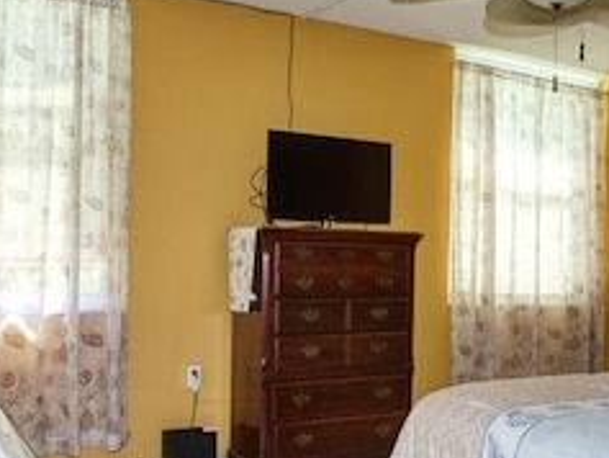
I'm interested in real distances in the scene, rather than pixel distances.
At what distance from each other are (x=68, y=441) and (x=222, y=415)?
2.54ft

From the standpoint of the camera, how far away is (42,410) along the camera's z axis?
3716mm

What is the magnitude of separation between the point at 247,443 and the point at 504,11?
2.35 meters

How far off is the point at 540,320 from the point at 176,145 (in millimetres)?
2513

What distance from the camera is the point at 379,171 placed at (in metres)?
4.32

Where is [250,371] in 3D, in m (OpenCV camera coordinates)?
(-0.24, 0.71, 3.90)

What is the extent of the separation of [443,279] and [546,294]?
29.5 inches

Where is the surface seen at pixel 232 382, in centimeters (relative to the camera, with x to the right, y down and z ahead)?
(-35, 80, 415)

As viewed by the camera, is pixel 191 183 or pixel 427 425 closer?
pixel 427 425

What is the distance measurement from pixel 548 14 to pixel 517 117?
2115 millimetres

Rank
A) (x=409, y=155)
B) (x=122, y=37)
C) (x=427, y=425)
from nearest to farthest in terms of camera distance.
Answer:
1. (x=427, y=425)
2. (x=122, y=37)
3. (x=409, y=155)

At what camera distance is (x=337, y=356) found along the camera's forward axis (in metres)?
3.86

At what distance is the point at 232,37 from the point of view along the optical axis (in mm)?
4240

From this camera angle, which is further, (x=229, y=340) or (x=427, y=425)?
(x=229, y=340)

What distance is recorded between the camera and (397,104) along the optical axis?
464 cm

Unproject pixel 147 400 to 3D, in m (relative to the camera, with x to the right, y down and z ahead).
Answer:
(-0.75, 0.86, 4.02)

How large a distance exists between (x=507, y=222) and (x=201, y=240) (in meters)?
1.92

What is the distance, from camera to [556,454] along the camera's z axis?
1.83 meters

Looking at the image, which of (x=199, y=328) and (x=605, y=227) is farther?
(x=605, y=227)

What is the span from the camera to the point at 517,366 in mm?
4845

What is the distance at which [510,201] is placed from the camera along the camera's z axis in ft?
15.9

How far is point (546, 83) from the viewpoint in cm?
499

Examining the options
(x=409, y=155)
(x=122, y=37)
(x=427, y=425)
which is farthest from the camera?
(x=409, y=155)
